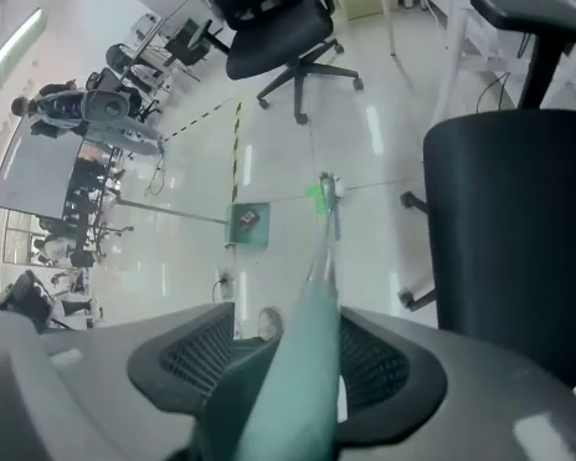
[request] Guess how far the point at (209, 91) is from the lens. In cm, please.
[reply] Around 155.4 centimeters.
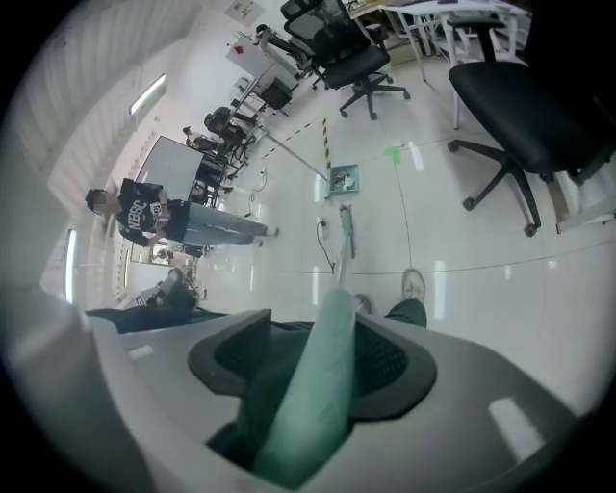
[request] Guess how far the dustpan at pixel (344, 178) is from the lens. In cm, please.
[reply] Around 105.6 centimeters.
